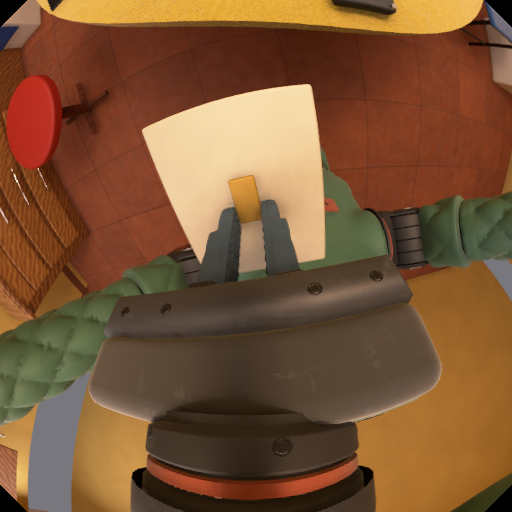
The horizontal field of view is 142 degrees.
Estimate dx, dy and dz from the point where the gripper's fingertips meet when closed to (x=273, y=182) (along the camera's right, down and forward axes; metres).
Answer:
(0.016, -0.020, -0.016)

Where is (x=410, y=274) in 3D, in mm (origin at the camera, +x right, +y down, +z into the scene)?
(1585, 190, 1706)

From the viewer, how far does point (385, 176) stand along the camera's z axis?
1077mm

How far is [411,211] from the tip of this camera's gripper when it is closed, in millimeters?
369

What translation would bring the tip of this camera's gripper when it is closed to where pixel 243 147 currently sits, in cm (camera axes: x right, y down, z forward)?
(-0.4, -3.8, -3.2)

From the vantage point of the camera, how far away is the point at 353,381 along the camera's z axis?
36 millimetres

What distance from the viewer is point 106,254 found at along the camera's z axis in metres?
1.453

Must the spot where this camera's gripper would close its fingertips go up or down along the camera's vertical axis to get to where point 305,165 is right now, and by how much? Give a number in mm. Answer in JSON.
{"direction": "up", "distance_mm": 30}

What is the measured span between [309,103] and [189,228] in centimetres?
12.4

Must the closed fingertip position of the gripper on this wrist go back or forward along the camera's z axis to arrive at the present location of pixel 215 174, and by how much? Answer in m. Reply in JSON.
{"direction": "back", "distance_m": 0.021}

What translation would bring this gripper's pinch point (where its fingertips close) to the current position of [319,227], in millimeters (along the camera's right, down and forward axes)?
(54, 7, 8)

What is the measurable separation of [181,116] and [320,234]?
0.134 meters

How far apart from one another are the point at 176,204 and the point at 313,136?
0.106 m

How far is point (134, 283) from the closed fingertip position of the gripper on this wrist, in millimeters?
243

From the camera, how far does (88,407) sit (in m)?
1.259

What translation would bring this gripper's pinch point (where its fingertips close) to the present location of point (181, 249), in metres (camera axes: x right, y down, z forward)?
(-0.147, 0.017, 0.250)

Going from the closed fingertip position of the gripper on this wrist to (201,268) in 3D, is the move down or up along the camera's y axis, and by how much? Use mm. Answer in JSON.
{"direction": "down", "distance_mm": 36}

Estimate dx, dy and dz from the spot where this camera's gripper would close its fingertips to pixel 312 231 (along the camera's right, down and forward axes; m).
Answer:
(0.049, 0.010, 0.011)

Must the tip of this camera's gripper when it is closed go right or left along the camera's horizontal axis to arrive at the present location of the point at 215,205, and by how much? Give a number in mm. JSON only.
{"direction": "left", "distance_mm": 25}

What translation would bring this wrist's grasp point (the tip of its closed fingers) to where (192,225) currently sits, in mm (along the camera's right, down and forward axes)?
(-46, 6, 5)
